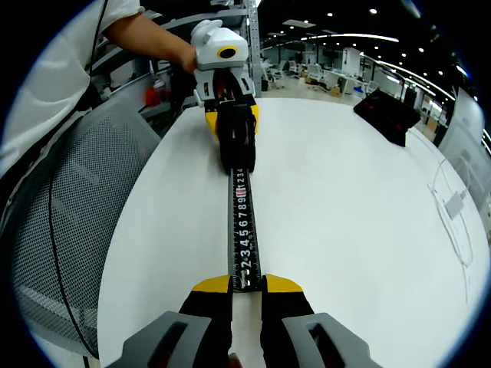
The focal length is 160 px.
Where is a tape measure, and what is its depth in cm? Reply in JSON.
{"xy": [244, 264], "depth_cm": 12.0}
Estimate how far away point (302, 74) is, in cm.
336.9
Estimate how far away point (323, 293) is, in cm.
11.1
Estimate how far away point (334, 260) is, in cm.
13.0
